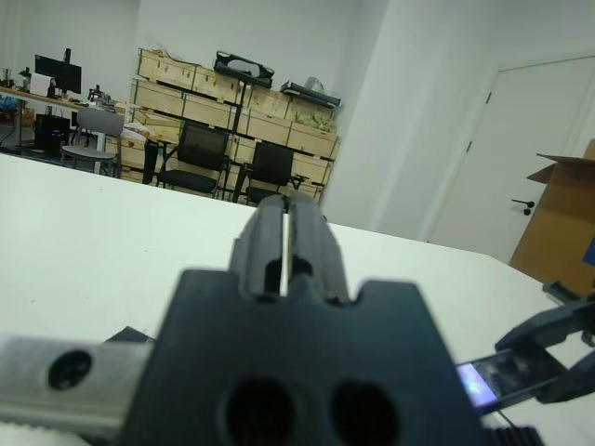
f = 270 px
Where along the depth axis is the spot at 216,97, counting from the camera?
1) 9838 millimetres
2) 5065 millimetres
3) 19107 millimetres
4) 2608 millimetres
4) 2608 millimetres
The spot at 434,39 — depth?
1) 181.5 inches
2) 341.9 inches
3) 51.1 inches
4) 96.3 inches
4) 96.3 inches
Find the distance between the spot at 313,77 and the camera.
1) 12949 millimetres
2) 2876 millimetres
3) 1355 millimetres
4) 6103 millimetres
2) 2876 millimetres
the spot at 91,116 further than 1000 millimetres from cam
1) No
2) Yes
2) Yes
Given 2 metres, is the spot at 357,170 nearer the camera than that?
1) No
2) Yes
1) No
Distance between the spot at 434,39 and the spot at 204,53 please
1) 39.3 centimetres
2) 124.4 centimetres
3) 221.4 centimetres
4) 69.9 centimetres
3) 221.4 centimetres
